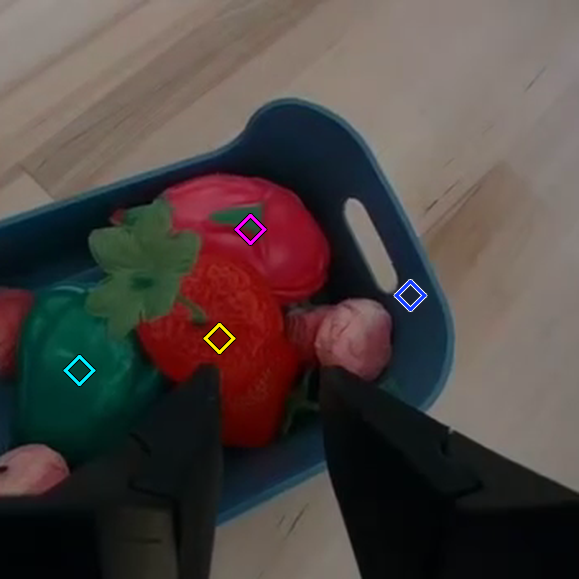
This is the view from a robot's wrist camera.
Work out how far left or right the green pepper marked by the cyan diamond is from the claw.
2.0 inches left
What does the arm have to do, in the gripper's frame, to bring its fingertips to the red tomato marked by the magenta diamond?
0.1 inches left / 0.8 inches up / 2.5 inches forward
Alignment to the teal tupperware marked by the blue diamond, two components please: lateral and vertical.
1.9 inches right / 0.0 inches up
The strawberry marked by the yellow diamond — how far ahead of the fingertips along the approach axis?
around 1.6 inches
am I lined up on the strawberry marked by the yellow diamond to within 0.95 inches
yes
